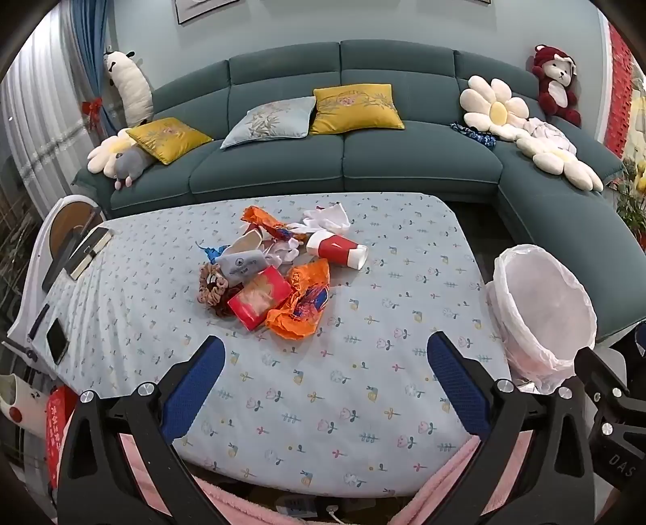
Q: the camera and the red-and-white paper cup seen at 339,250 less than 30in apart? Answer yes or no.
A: yes
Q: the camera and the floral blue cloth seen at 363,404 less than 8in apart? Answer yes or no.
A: no
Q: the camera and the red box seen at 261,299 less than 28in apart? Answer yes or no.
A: yes
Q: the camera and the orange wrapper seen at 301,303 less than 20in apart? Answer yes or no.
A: yes
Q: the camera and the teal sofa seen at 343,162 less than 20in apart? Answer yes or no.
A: no
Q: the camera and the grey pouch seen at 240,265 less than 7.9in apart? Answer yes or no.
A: no
